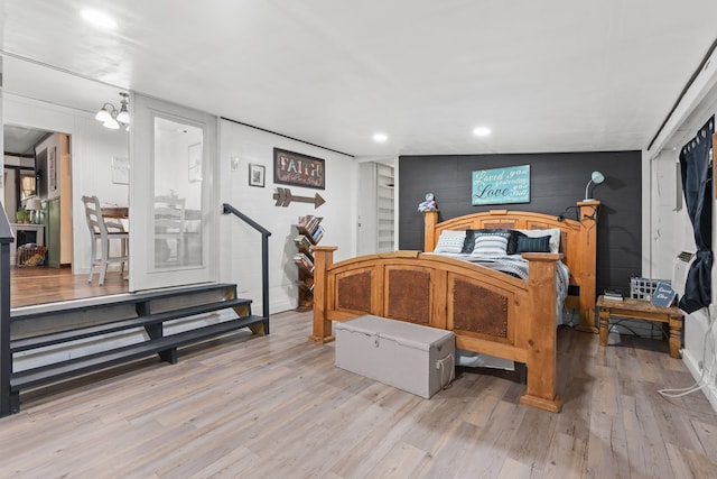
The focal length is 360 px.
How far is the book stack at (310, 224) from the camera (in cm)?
465.4
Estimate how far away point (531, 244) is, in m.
4.00
